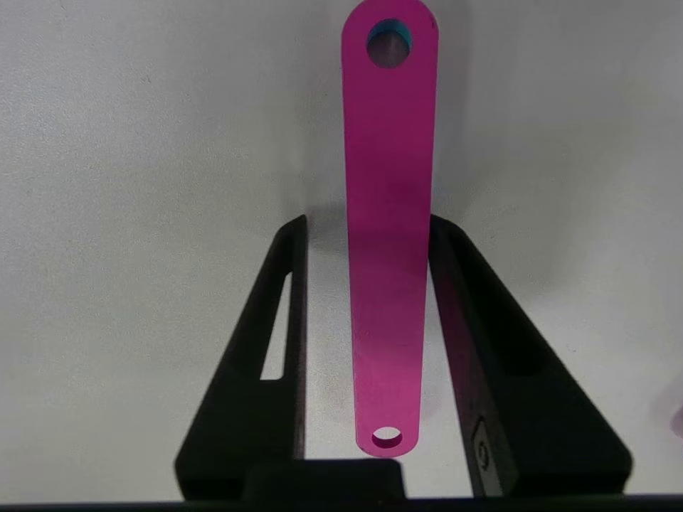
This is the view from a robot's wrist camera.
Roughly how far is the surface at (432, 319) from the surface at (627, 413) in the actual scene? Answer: 0.079 metres
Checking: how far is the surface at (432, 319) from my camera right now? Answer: 0.138 metres
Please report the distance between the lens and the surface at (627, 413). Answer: 0.155 metres
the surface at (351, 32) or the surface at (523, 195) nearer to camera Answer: the surface at (351, 32)
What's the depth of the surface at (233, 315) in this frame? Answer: 0.137 metres
